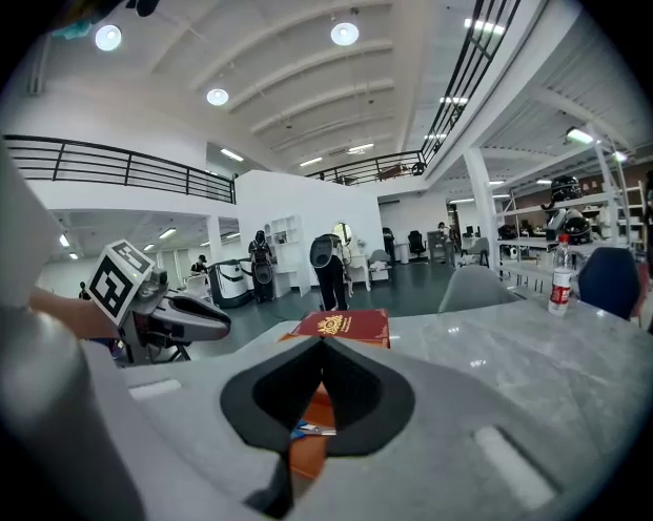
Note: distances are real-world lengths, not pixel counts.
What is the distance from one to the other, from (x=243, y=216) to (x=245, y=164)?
11.314 ft

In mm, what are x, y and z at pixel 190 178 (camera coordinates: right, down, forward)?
(-3626, -2211, 3180)

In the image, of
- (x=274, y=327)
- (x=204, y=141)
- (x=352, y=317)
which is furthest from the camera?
(x=204, y=141)

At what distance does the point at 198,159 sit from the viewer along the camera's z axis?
333.3cm

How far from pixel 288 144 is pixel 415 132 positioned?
551.1 cm

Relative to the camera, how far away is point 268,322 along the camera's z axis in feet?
7.68

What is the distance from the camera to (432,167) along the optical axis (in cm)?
323.7

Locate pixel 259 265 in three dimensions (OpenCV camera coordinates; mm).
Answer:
(-1493, 106, 3366)

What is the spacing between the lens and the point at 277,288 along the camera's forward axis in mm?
3576

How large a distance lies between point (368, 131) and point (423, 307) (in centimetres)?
750.6

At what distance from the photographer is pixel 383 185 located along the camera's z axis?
435.2 centimetres

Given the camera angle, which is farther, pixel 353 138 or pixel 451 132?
pixel 353 138

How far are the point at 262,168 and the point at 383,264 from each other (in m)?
6.54

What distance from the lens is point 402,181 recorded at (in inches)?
164.89

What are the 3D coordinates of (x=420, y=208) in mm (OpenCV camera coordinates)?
(3230, -1793, 4884)

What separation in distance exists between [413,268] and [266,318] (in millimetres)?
4057

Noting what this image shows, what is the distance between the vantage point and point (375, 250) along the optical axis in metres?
3.27

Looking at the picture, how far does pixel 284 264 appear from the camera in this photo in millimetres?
3896

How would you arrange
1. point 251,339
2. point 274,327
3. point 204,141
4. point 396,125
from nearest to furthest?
point 274,327 < point 251,339 < point 204,141 < point 396,125

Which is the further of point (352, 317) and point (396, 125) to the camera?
point (396, 125)

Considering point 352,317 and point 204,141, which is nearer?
point 352,317

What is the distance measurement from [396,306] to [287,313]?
5.889ft

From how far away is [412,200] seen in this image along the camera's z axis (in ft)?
16.10
